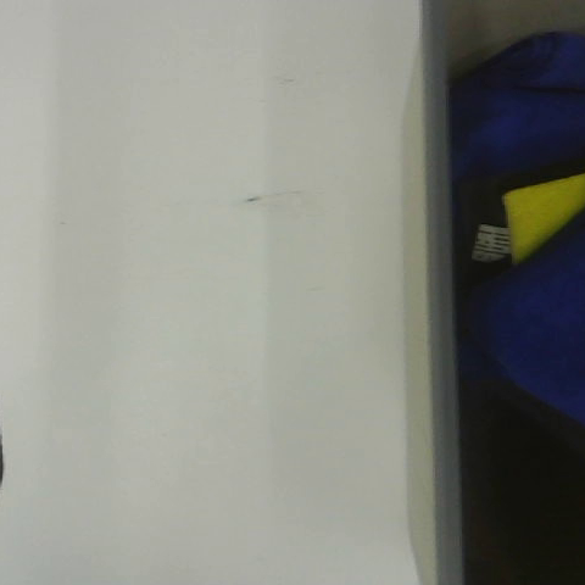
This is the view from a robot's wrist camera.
The distance from the gripper fingertips to the yellow cloth at x=542, y=207 is what? -> 28.0 centimeters
does the gripper need to shift right to line up with the blue towel at x=546, y=317
Yes or no? -> Yes
The blue towel at x=546, y=317 — how far ahead of the fingertips along the approach axis? -> 18.5 centimeters
